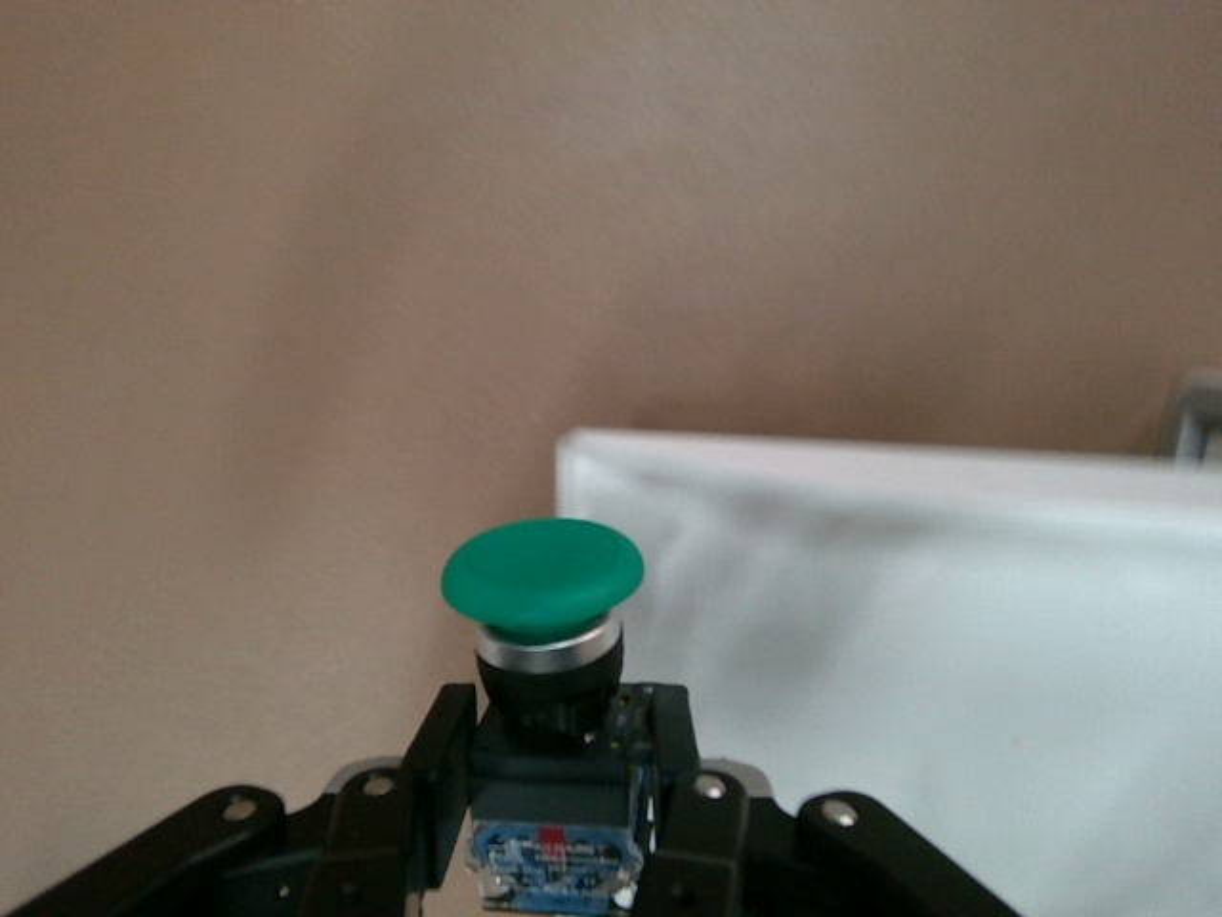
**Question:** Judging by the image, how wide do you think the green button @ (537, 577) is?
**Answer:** 3.7cm

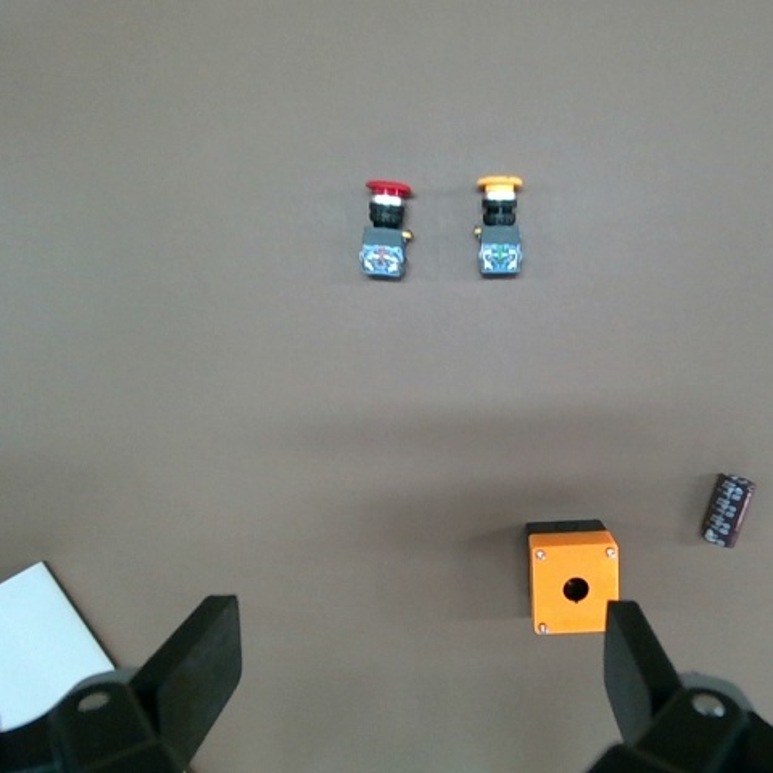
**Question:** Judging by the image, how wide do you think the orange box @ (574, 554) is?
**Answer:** 7.3cm

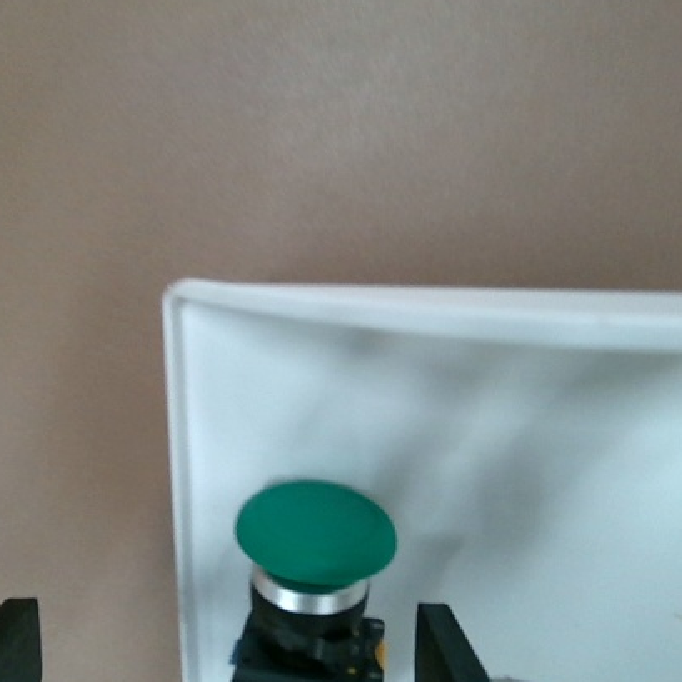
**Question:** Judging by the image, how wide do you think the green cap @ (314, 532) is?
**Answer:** 2.8cm

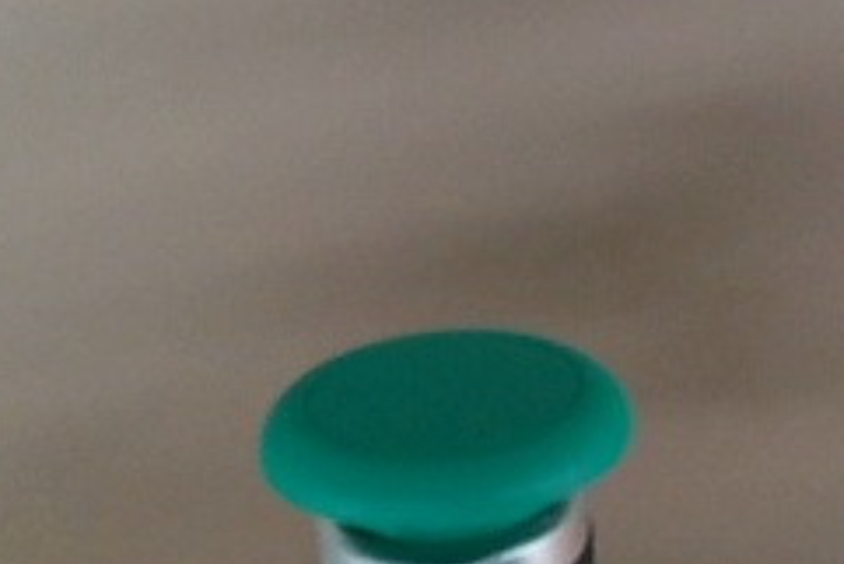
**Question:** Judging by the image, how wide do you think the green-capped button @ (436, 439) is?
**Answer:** 3.8cm

